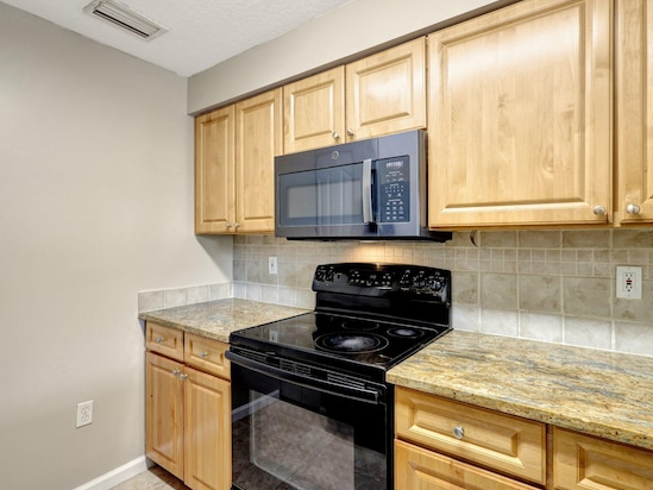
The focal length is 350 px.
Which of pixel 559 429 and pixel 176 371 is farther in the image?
pixel 176 371

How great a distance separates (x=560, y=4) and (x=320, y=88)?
0.96 m

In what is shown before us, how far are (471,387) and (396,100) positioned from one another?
1096 mm

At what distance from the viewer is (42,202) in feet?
5.60

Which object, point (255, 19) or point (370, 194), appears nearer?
point (370, 194)

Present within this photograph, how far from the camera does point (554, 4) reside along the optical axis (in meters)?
1.11

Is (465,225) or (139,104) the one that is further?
(139,104)

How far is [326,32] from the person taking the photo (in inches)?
63.6

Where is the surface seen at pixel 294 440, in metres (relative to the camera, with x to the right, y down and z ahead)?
(-0.12, 0.77, 1.38)

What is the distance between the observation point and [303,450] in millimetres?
1349

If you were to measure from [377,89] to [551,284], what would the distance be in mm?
1069

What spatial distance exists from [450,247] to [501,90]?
687 millimetres

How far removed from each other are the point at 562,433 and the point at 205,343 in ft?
4.74

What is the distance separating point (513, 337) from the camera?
145 centimetres

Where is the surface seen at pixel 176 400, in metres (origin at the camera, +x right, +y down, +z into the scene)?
(-0.78, 0.81, 1.86)

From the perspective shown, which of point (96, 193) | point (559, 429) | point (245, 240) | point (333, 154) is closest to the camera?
point (559, 429)

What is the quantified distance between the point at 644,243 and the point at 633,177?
0.37 m

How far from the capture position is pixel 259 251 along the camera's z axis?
2.41 meters

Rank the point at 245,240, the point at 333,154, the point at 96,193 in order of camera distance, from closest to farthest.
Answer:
the point at 333,154
the point at 96,193
the point at 245,240

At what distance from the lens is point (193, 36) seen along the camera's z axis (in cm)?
180

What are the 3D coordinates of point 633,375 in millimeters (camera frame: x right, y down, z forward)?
(938, 398, 1050)

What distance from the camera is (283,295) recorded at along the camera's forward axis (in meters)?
2.27

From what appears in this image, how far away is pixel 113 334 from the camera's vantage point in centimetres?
195
